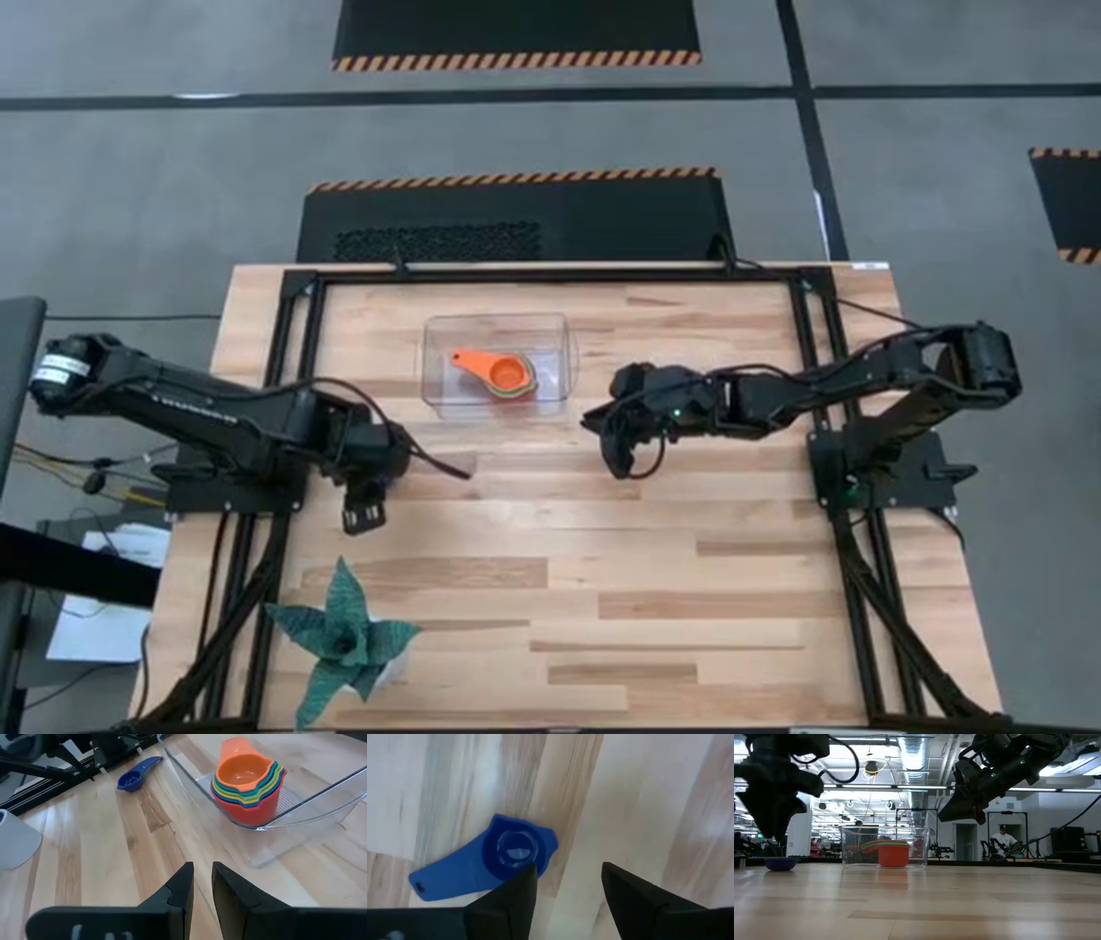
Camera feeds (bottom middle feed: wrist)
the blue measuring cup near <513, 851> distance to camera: 0.15 m
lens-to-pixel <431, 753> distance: 0.14 m
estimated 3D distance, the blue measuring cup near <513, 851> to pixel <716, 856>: 0.19 m
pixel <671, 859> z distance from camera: 0.17 m
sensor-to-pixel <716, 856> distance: 0.18 m
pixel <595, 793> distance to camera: 0.16 m
